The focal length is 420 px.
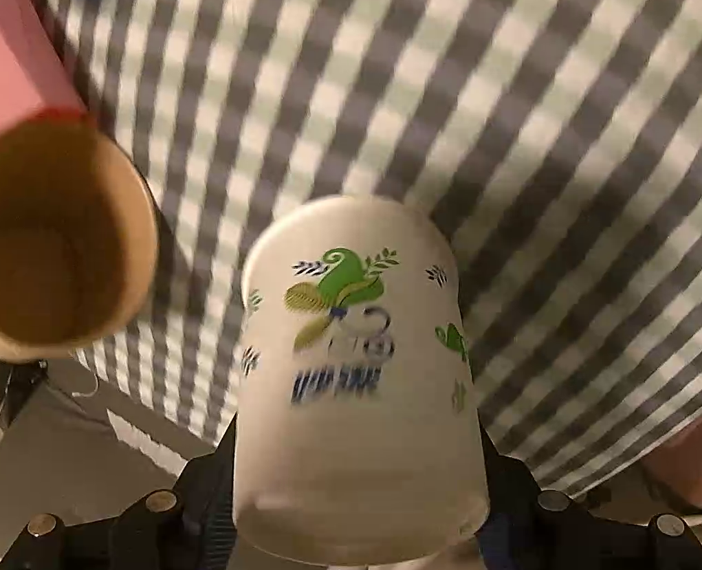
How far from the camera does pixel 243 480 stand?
7.7 cm

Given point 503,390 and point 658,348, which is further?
point 503,390

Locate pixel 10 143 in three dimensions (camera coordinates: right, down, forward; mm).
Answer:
(-124, -55, 111)

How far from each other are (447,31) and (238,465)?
0.387 ft

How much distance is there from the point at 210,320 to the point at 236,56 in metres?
0.118

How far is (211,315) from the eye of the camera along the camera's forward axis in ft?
0.608

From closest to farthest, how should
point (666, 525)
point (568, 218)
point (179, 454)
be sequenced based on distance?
1. point (666, 525)
2. point (568, 218)
3. point (179, 454)

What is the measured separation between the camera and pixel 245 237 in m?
0.155

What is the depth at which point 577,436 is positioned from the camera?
160mm

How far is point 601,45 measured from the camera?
8.3cm

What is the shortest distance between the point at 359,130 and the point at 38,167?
128mm

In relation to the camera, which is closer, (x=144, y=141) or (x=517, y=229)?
(x=517, y=229)

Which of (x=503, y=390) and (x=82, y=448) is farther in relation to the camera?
(x=82, y=448)

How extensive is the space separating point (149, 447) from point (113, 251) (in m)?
0.802

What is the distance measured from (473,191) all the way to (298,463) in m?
0.090

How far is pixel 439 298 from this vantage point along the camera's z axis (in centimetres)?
10.2

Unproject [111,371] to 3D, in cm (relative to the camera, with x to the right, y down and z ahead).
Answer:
(-16.2, 5.6, 24.8)

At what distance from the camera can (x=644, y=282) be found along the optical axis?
0.115 m

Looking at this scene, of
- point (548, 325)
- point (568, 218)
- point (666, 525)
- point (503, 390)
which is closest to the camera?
point (666, 525)

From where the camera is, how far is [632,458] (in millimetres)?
157

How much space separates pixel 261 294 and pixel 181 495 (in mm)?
54

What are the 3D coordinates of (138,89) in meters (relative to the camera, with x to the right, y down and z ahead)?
(-0.078, -0.074, 0.131)

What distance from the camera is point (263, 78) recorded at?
0.389 ft
